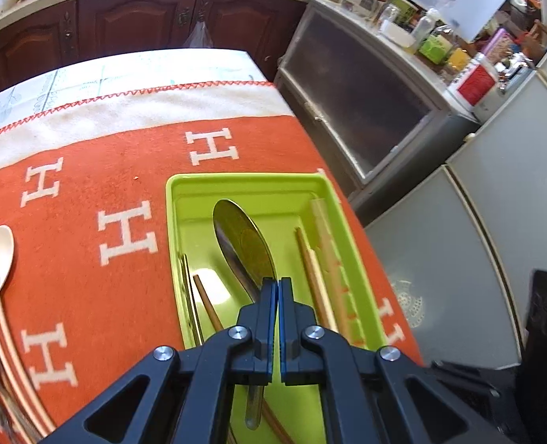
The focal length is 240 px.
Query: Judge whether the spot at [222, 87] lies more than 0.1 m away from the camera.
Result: Yes
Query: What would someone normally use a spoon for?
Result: Eating, stirring or serving food.
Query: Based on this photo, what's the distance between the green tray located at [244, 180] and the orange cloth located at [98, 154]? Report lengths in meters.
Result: Roughly 0.144 m
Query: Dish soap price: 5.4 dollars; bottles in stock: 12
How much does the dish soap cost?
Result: The dish soap costs 5.4 dollars.
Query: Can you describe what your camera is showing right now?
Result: My gripper is holding a metal spoon over a green tray of utensils, which sits on an orange and white cloth with a kitchen around it.
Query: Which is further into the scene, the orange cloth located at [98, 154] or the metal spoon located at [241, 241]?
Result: The orange cloth
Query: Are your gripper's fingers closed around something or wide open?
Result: They are closed around a spoon.
